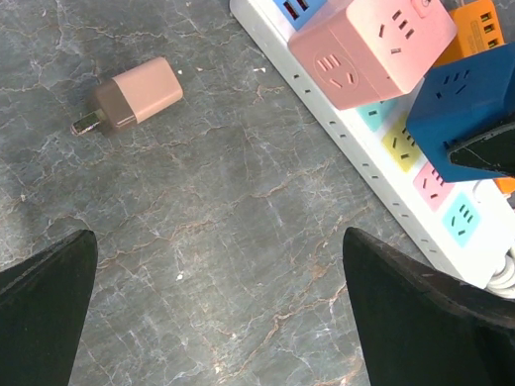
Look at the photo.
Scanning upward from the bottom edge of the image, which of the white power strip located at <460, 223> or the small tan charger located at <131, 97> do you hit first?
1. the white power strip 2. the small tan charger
1
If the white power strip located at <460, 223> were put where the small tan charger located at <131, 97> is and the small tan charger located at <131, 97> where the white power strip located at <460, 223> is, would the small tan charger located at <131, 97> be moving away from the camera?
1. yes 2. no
1
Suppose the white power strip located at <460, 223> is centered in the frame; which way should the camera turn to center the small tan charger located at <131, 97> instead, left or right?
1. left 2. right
1
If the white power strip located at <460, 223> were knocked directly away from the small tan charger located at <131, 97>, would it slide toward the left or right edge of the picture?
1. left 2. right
2
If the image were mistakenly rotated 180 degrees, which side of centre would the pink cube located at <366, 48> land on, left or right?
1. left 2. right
1
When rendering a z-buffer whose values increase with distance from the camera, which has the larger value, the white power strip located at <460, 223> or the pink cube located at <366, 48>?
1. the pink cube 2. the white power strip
2
